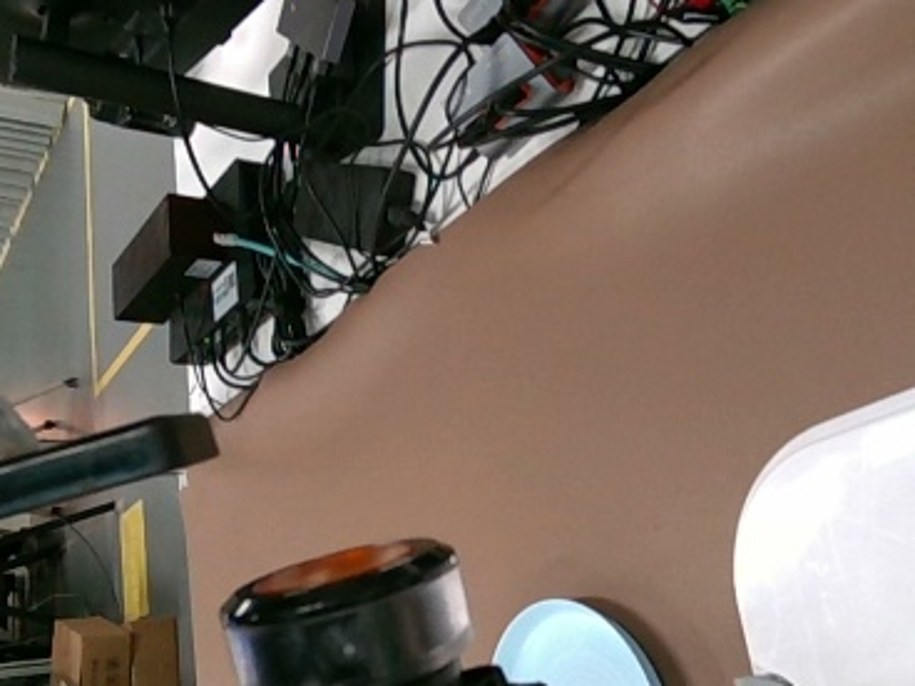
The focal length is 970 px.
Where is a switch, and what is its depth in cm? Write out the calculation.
Position in the image: (349, 630)
Endpoints: (232, 654), (466, 597)
Span in pixels = sqrt((466 - 232)**2 + (654 - 597)**2) = 241 px
Actual span ~ 3.4 cm
Distance from the camera = focal length * actual span / span in pixels = 970 * 3.4 / 241 = 13.7 cm
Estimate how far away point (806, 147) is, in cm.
54.5
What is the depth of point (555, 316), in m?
0.713
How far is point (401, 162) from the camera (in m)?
0.885
